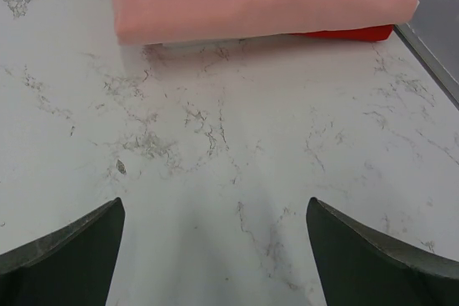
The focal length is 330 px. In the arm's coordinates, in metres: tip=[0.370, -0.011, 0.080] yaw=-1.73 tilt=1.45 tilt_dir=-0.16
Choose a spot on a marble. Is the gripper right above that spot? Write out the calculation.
Marble: pixel (216, 139)
Spot straight below the gripper: (216, 255)
Gap right in the image ≈ 0.001 m
Gap up in the image ≈ 0.089 m
Image right, in the arm's axes = (cos(yaw), sin(yaw)) = (cos(-1.73), sin(-1.73)) = (-0.159, -0.987)
Image up, in the arm's axes = (-sin(yaw), cos(yaw)) = (0.987, -0.159)
Move = gap right × image right + gap up × image up = 0.001 × (-0.159, -0.987) + 0.089 × (0.987, -0.159) = (0.088, -0.015) m
Target = tip + move = (0.370, -0.011) + (0.088, -0.015) = (0.458, -0.026) m
Distance to move = √(0.088² + (-0.015)²) = 0.089 m
Lined up (within 0.02 m)? 0.089 ≥ 0.02, so no
